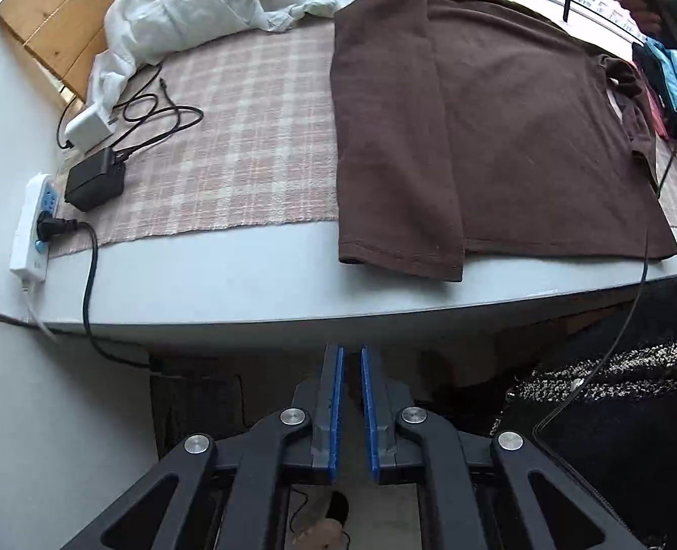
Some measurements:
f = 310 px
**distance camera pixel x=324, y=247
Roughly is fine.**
~24 centimeters

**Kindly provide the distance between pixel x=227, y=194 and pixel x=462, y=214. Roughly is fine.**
~20 centimeters

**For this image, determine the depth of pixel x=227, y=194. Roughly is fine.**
~26 centimeters

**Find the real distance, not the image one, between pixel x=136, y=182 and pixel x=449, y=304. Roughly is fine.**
~32 centimeters

